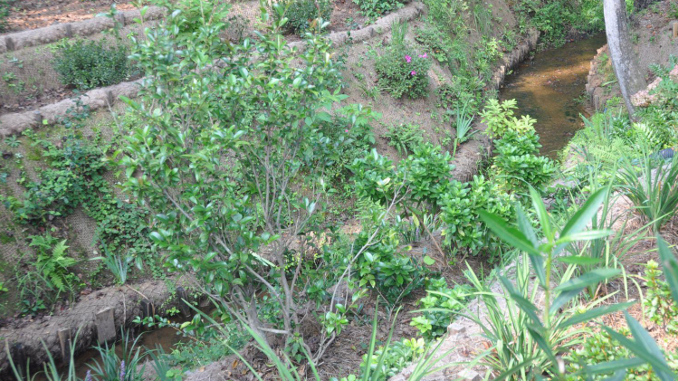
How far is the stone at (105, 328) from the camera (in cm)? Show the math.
Edge pixels: (104, 308), (107, 342)
Physical size: about 28.8 cm
Size in the image = sqrt((107 - 104)^2 + (342 - 308)^2) = 34 px
Focal length: about 600 px
Depth = focal length * physical size / size in the image = 600 * 28.8 / 34 = 508.2 cm
